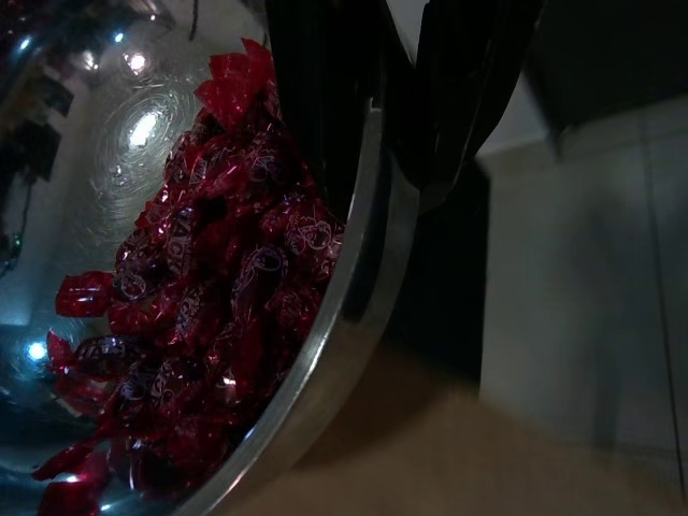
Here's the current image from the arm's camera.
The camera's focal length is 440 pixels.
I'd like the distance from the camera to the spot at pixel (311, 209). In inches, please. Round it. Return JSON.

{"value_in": 5}

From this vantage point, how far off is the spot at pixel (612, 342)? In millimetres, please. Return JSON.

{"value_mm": 821}

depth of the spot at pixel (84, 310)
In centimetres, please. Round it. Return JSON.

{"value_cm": 17}

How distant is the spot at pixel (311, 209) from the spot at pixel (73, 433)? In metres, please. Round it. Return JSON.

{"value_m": 0.13}

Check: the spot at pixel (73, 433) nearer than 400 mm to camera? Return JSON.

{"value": true}

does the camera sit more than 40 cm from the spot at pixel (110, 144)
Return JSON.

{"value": false}

